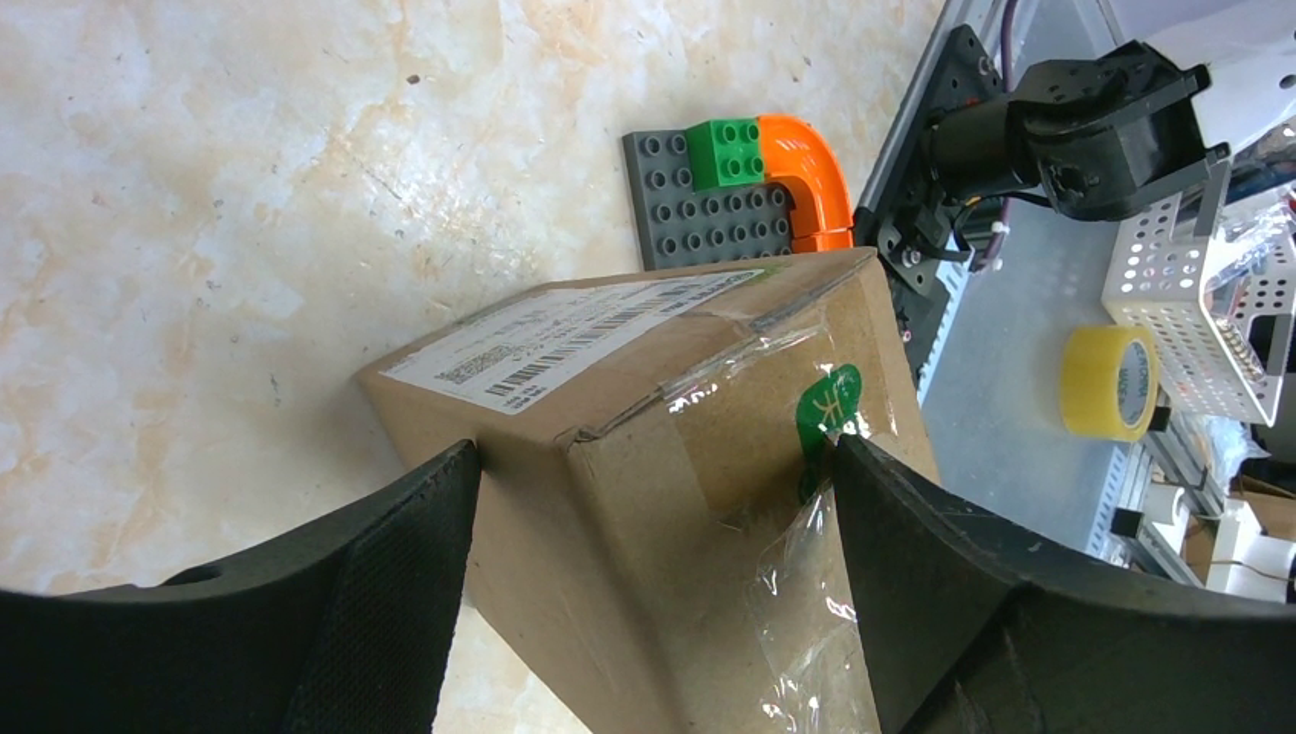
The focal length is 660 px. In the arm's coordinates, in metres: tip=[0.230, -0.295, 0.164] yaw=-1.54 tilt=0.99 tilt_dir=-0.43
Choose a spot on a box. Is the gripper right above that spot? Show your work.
Box: at (645, 390)
Going straight down, the gripper lands at: (659, 452)
Error right in the picture ≈ -0.017 m
Error up in the picture ≈ 0.016 m
Picture right, in the arm's axes = (cos(yaw), sin(yaw)) = (cos(-1.54), sin(-1.54)) = (0.031, -1.000)
Picture up, in the arm's axes = (-sin(yaw), cos(yaw)) = (1.000, 0.031)
Move = error right × picture right + error up × picture up = -0.017 × (0.031, -1.000) + 0.016 × (1.000, 0.031) = (0.015, 0.017) m
Target = tip + move = (0.230, -0.295) + (0.015, 0.017) = (0.245, -0.278) m
Length of the move = √(0.015² + 0.017²) = 0.023 m
Lined up (within 0.02 m)? 0.023 ≥ 0.02, so no
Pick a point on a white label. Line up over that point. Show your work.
White label: at (541, 355)
Going straight down, the gripper lands at: (659, 452)
Error right in the picture ≈ -0.013 m
Error up in the picture ≈ 0.021 m
Picture right, in the arm's axes = (cos(yaw), sin(yaw)) = (cos(-1.54), sin(-1.54)) = (0.031, -1.000)
Picture up, in the arm's axes = (-sin(yaw), cos(yaw)) = (1.000, 0.031)
Move = error right × picture right + error up × picture up = -0.013 × (0.031, -1.000) + 0.021 × (1.000, 0.031) = (0.021, 0.014) m
Target = tip + move = (0.230, -0.295) + (0.021, 0.014) = (0.251, -0.281) m
Length of the move = √(0.021² + 0.014²) = 0.025 m
Lined up before moving (within 0.02 m)? 0.025 ≥ 0.02, so no
